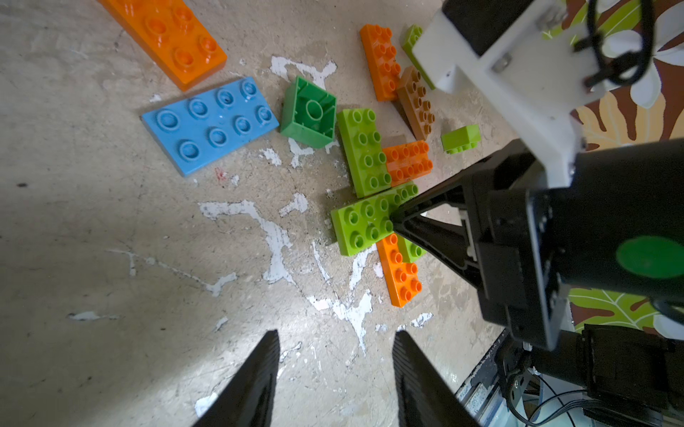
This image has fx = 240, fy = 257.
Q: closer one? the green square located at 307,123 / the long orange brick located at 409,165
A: The green square
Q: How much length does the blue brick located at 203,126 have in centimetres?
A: About 6 centimetres
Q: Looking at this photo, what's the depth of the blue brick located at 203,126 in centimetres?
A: About 13 centimetres
